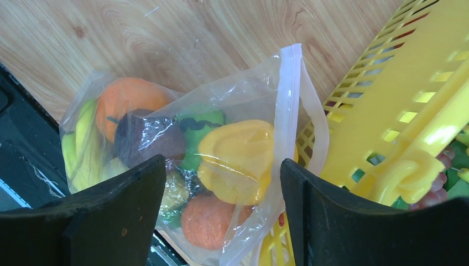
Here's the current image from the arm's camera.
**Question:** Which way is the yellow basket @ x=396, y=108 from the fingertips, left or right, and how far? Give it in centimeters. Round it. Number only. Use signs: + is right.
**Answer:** 12

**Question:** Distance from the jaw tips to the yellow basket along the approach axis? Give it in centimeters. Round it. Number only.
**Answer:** 4

